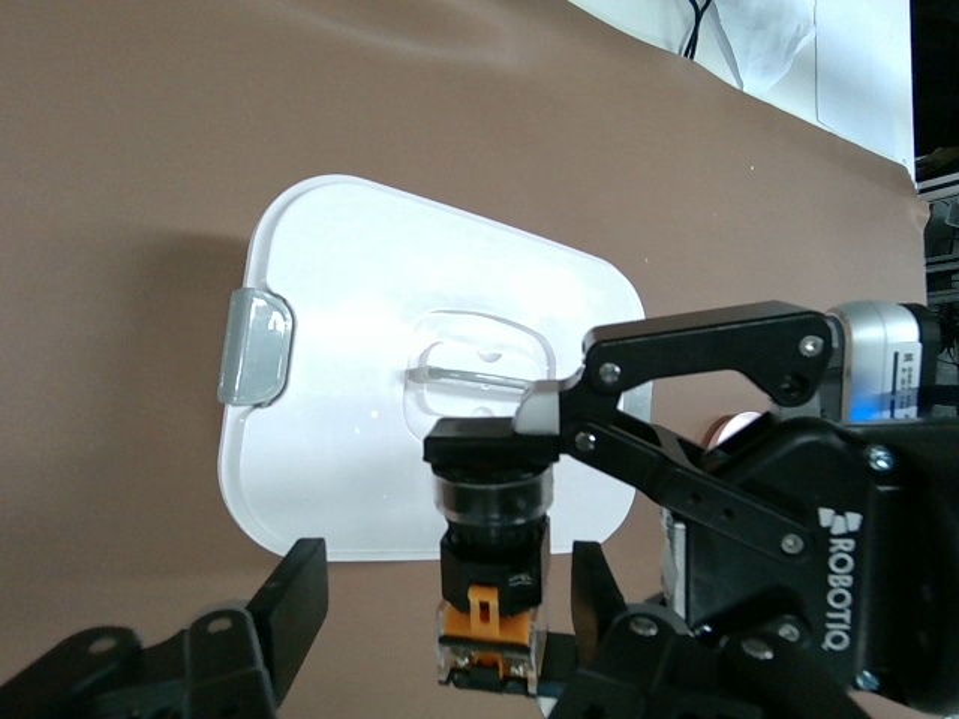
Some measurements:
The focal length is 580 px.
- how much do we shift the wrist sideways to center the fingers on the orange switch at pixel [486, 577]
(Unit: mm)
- Right 11 mm.
